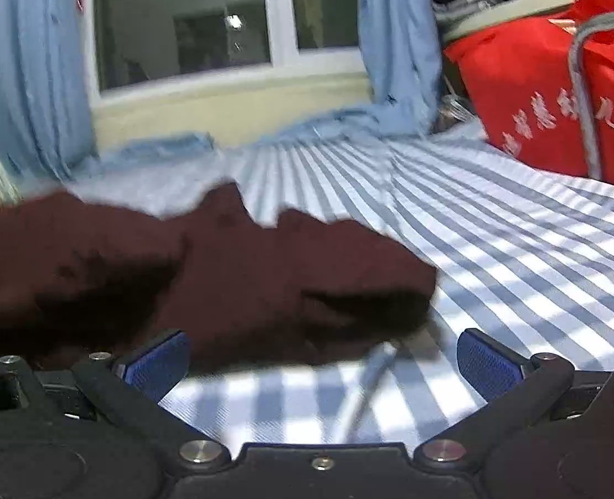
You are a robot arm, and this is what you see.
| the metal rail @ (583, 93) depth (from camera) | 39.8 cm |
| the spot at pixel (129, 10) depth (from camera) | 144.9 cm |
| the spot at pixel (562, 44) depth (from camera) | 42.5 cm |
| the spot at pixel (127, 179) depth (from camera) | 107.6 cm |
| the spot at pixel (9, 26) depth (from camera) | 115.9 cm |
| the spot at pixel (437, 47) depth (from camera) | 118.2 cm |
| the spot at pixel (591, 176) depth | 44.8 cm |
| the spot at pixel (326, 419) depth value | 17.4 cm |
